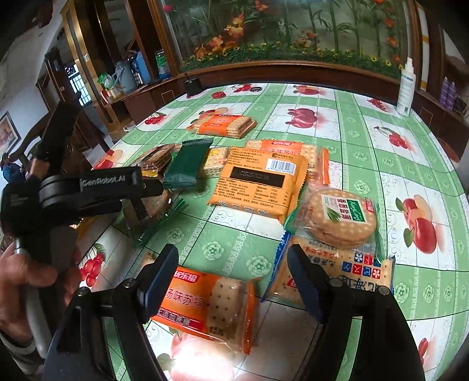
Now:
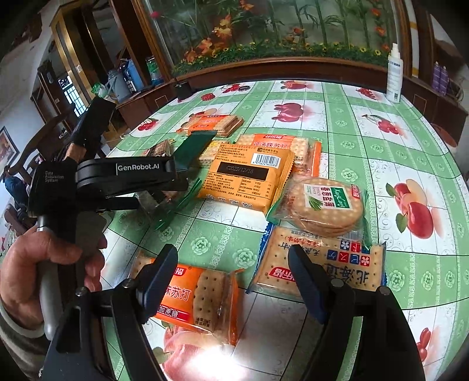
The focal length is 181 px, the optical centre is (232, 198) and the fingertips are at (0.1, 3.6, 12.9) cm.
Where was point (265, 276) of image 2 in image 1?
[283, 286]
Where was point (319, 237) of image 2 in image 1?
[335, 248]
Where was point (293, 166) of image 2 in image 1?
[306, 174]
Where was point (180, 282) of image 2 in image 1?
[193, 289]
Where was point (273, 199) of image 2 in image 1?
[289, 208]
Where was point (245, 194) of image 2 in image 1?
[262, 202]
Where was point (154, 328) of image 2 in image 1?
[160, 333]
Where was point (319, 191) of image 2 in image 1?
[336, 203]
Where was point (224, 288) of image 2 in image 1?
[239, 297]
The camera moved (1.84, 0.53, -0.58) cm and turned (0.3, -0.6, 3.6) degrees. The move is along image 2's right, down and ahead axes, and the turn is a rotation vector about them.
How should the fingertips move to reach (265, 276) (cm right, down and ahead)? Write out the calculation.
Same point in image 1: (283, 286)
Lens distortion: too large to triangulate
Depth ~ 12.7 cm
Right of the camera ~ 2.5 cm
Down from the camera ~ 5.9 cm
Offset = (right, down, depth) - fingertips = (2.5, 5.9, 12.7) - (0.1, 3.6, 12.9) = (2.4, 2.3, -0.2) cm
If I closed now, would that point be between the fingertips? no
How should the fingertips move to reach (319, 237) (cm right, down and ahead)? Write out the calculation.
Same point in image 1: (335, 248)
Lens distortion: too large to triangulate
Depth ~ 13.3 cm
Right of the camera ~ 7.1 cm
Down from the camera ~ 3.2 cm
Offset = (right, down, depth) - fingertips = (7.1, 3.2, 13.3) - (0.1, 3.6, 12.9) = (7.0, -0.4, 0.4) cm
If I closed now, would that point be between the fingertips? no
